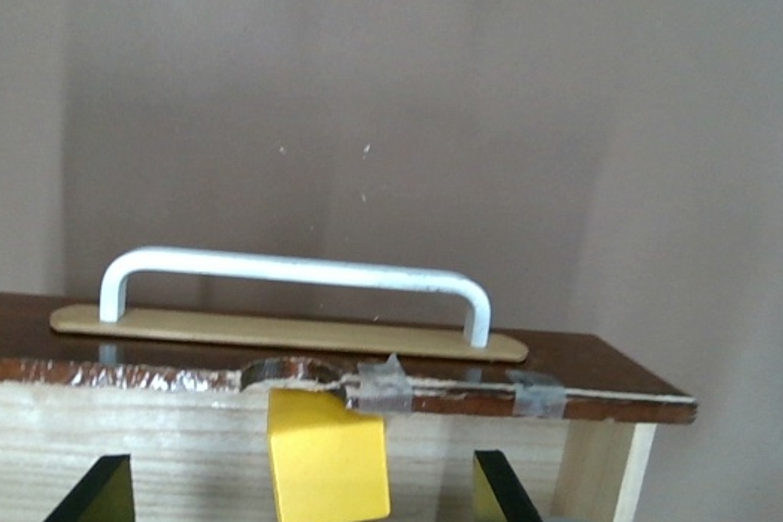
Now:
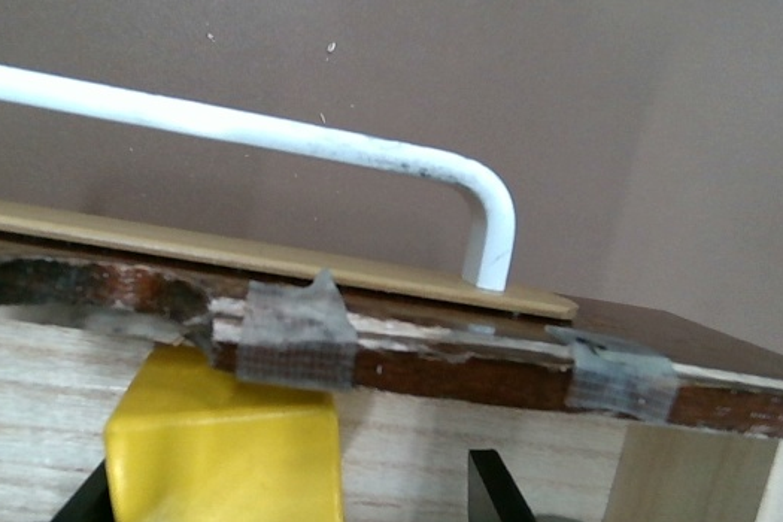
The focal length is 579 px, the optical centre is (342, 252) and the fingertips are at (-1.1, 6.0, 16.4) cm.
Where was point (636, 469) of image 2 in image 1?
[577, 433]
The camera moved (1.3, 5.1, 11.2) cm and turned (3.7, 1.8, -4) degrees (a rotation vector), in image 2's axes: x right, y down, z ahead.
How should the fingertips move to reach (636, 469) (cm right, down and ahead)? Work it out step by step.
Same point in image 1: (577, 433)
Lens distortion: small
With the camera's turn undone = (577, 433) rotated by (-3.7, -1.8, 4) degrees = (547, 488)
Shift in x = 547 − 636 = -89 px
Pixels from centre = 547 − 342 = 205 px
Depth = (focal length × move right − pixels from centre × move ahead) / shift = (579 × 1.3 − 205 × 11.2) / (-89) = (752.7 − 2296) / (-89) = -1543.3 / (-89) = 17.3 cm
Right of the camera = (x − centre x) × depth / focal length = (636 − 342) × 17.3 / 579 = 8.8 cm
Down from the camera = (y − centre y) × depth / focal length = (469 − 252) × 17.3 / 579 = 6.5 cm
Offset = (right, down, depth) − fingertips = (8.8, 6.5, 17.3) − (-1.1, 6.0, 16.4) = (9.9, 0.5, 0.9) cm
Between the fingers? no
